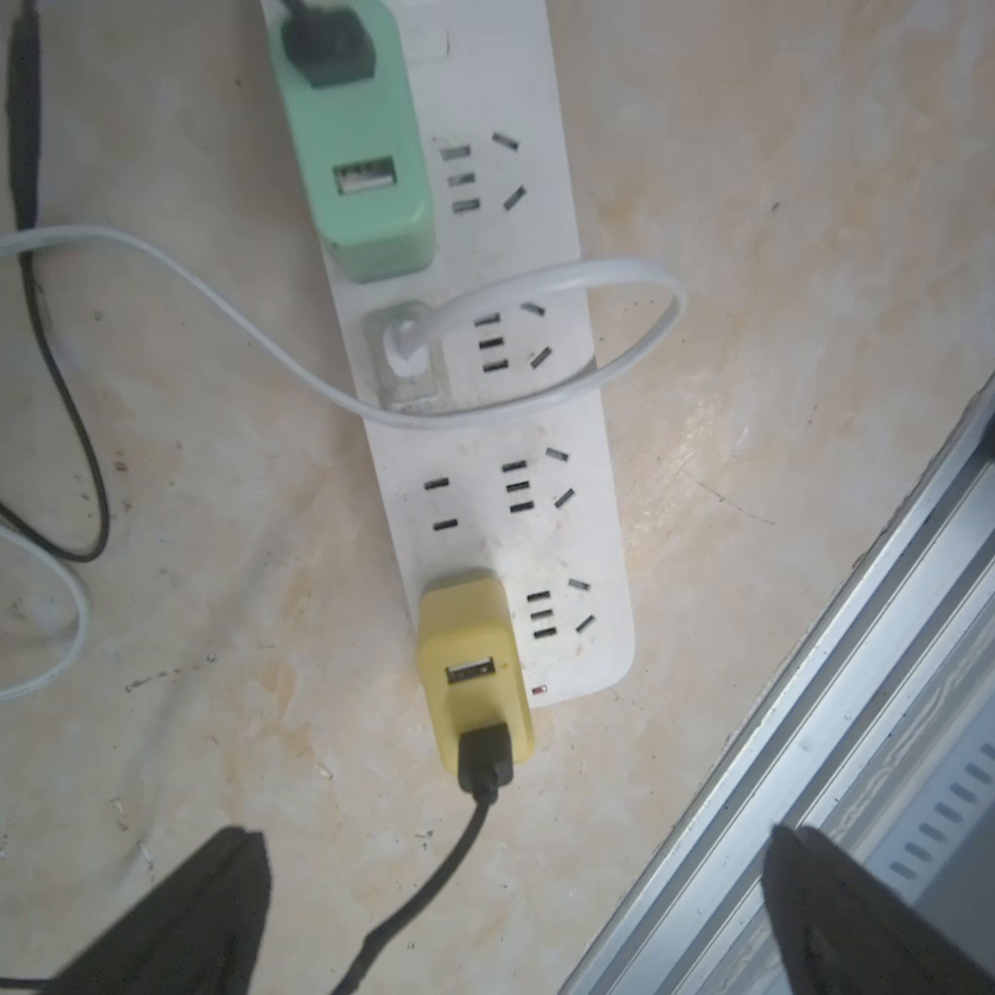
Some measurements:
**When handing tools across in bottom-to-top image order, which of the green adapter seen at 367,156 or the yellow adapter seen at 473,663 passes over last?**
the green adapter

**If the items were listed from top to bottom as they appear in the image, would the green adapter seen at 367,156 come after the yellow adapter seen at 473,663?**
no

